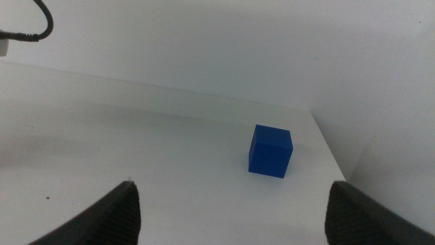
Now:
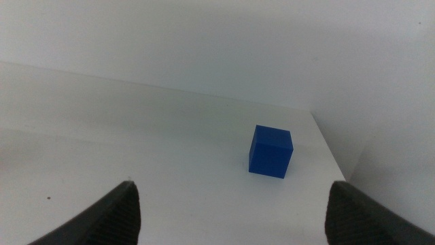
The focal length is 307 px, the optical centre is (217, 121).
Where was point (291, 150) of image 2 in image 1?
[291, 149]
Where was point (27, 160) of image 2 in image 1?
[26, 159]
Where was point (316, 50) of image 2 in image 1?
[316, 50]
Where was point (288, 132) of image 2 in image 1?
[288, 131]
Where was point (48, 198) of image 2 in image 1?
[47, 198]
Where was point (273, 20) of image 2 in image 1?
[273, 19]
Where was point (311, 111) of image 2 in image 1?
[311, 111]
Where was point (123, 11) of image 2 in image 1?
[122, 11]
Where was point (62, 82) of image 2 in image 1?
[62, 81]
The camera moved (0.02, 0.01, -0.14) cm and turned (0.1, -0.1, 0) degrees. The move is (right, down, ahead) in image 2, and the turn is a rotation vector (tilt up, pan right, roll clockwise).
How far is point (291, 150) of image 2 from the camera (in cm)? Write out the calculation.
Match in image 1: (291, 149)
Lens distortion: small
Corrected for the turn = (291, 149) rotated by (-0.1, 0.1, 0) degrees = (292, 150)
Parallax in x = 292 - 291 = 1 px, too small to triangulate
Depth: about 39.3 cm
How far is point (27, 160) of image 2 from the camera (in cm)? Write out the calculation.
Match in image 1: (26, 159)
Lens distortion: small
Corrected for the turn = (26, 159) rotated by (-0.1, 0.1, 0) degrees = (27, 160)
Parallax in x = 27 - 27 = 0 px, too small to triangulate
Depth: about 37.3 cm
